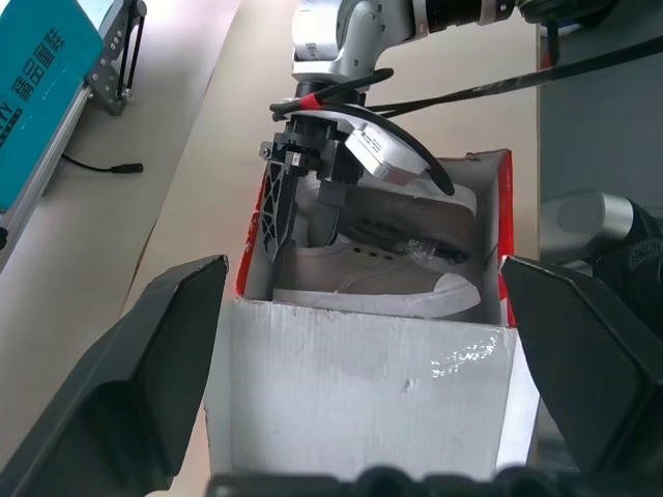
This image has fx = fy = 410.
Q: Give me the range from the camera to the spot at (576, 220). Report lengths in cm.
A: Relative to the camera, the spot at (576, 220) sits at a depth of 47.4 cm.
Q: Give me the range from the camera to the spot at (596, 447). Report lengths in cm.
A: Relative to the camera, the spot at (596, 447) sits at a depth of 6.9 cm.
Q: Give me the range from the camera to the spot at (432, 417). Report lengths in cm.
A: Relative to the camera, the spot at (432, 417) sits at a depth of 23.8 cm.
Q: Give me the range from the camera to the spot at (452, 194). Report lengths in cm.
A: Relative to the camera, the spot at (452, 194) sits at a depth of 28.6 cm.
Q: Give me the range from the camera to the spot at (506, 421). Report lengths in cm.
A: Relative to the camera, the spot at (506, 421) sits at a depth of 22.8 cm.
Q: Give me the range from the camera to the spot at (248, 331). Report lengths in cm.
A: Relative to the camera, the spot at (248, 331) sits at a depth of 25.2 cm.
